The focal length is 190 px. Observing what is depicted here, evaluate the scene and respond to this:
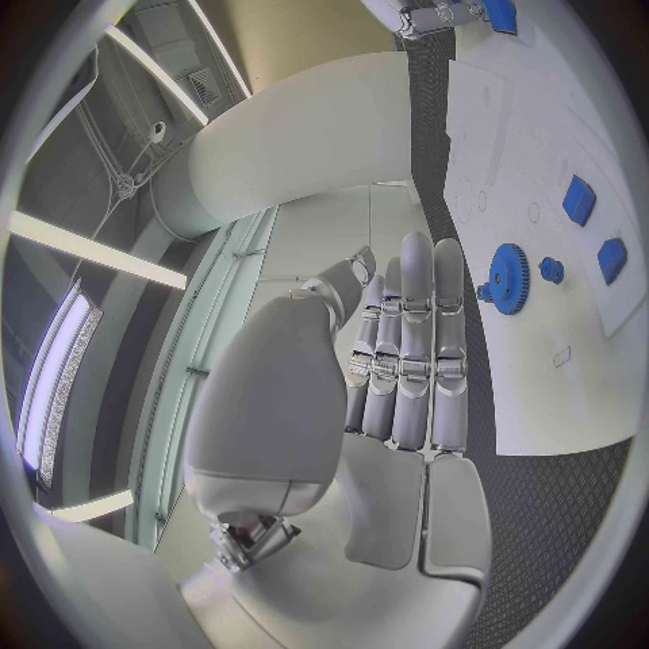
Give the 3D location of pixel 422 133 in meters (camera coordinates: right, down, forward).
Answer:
(0.243, -0.397, 0.339)

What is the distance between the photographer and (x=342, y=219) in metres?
1.428

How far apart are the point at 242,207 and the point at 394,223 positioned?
49.36 inches

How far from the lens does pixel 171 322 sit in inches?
43.99

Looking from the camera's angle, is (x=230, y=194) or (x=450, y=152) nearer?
(x=450, y=152)

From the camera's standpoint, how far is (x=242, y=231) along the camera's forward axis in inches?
80.97

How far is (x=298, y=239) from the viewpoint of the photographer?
1.470 meters

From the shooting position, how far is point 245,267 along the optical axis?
1.807 metres

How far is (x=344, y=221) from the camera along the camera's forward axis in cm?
142.2

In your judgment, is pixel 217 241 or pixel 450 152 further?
pixel 217 241

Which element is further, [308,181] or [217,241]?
[217,241]

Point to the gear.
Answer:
[509, 277]

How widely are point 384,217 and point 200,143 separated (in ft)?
4.829

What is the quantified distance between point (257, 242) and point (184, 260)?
82.0 centimetres

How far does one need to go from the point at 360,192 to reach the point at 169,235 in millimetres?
1909

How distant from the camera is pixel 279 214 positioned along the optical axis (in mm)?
1702

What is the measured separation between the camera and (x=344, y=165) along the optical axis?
1.054m

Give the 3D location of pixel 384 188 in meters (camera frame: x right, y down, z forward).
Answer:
(0.522, -1.015, 1.480)
